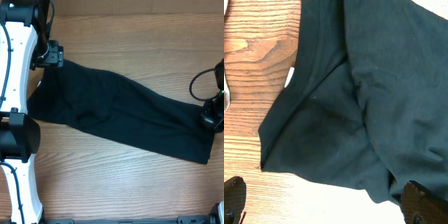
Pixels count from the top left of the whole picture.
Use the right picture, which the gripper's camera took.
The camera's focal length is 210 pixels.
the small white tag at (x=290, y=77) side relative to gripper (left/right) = left
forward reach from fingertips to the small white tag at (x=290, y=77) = 16.5 centimetres
